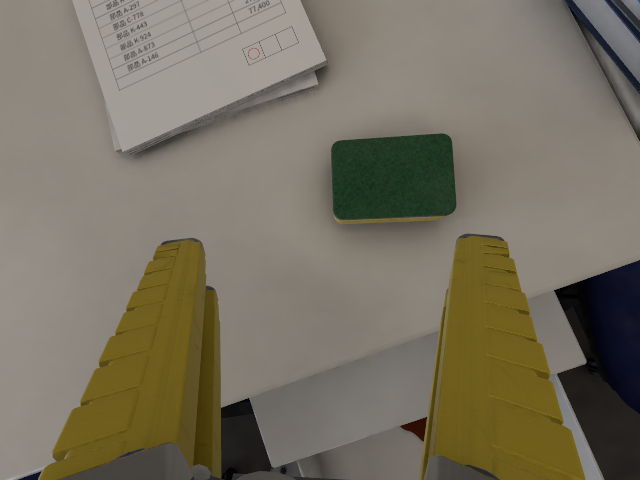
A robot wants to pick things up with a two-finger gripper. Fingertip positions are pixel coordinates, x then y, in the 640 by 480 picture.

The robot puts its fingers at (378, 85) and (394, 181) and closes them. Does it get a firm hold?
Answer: No

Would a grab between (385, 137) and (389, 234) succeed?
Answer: Yes

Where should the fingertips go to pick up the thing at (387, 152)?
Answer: [[376, 136], [391, 236]]

